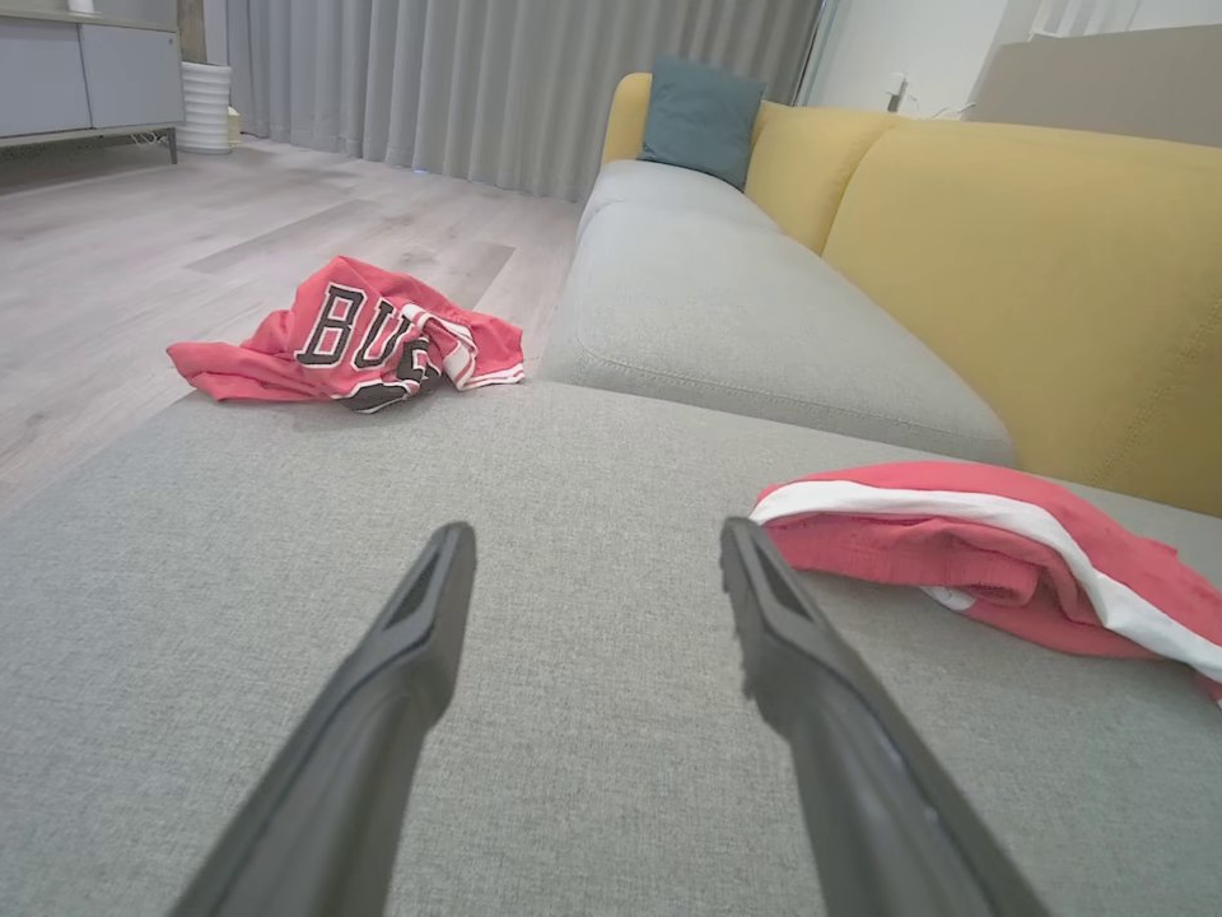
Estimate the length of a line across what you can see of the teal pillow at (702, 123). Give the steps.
Actual size ≈ 43.2 cm
Opposite edges: (648, 111), (751, 134)
Size in pixels = √((751 - 648)² + (134 - 111)²) = 106 px
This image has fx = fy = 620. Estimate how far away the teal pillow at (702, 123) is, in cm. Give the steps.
Depth = focal length · actual size / size in pixels = 620 · 43.2 / 106 = 252.7 cm
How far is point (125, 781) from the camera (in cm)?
19.2
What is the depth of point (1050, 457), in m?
0.71
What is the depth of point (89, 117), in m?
2.02
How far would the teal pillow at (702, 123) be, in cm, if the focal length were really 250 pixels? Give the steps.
Depth = focal length · actual size / size in pixels = 250 · 43.2 / 106 = 101.9 cm
